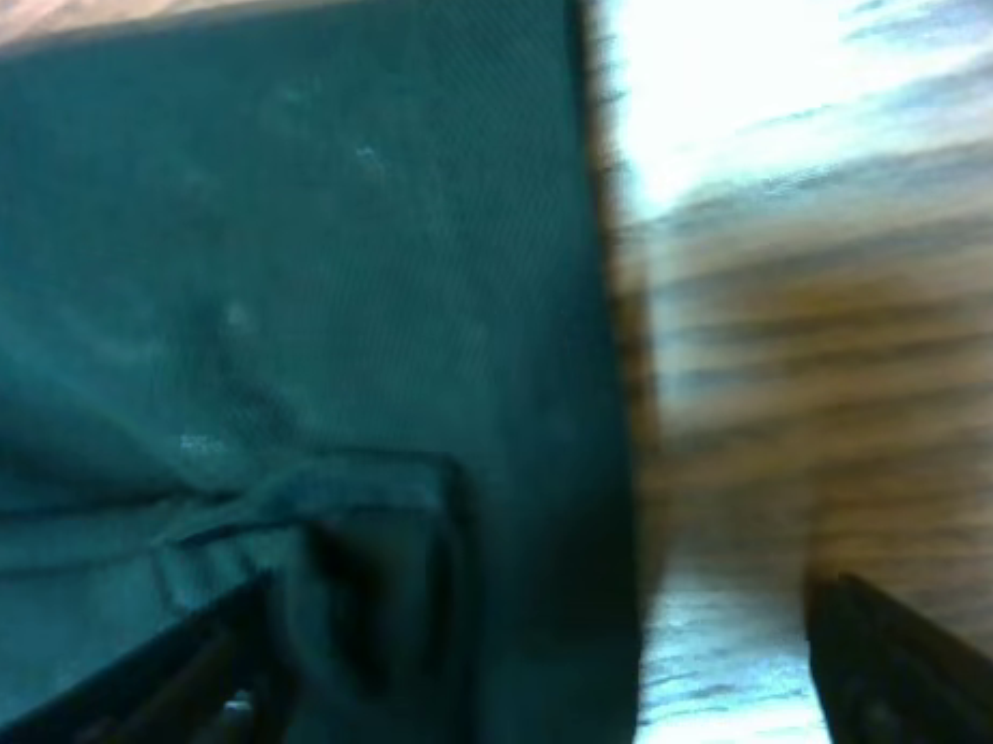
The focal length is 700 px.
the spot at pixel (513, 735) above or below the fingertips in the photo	below
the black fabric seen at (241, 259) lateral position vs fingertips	4.7 centimeters to the left
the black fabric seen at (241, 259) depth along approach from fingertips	2.9 centimeters
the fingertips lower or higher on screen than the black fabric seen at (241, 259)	lower
